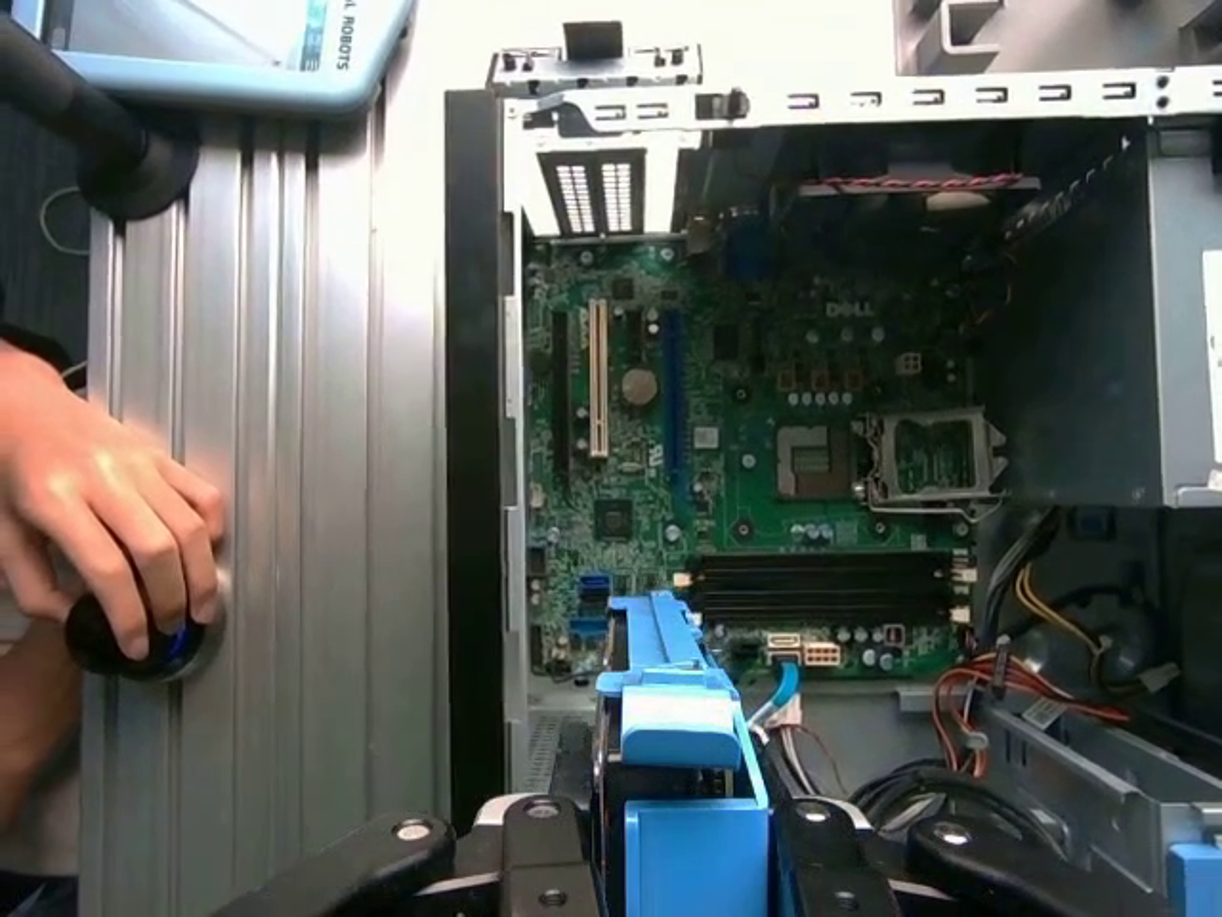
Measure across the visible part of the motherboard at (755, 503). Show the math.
Real span ≈ 21.1 cm
Edges: (752, 667), (760, 283)
Apparent span = √((760 - 752)² + (667 - 283)²) = 384 px
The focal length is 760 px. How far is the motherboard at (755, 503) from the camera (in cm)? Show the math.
Depth = focal length × real span / apparent span = 760 × 21.1 / 384 = 41.8 cm
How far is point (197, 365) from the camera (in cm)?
45.0
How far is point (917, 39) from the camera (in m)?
0.427
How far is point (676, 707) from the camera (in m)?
0.126
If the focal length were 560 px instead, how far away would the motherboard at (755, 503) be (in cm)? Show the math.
Depth = focal length × real span / apparent span = 560 × 21.1 / 384 = 30.8 cm
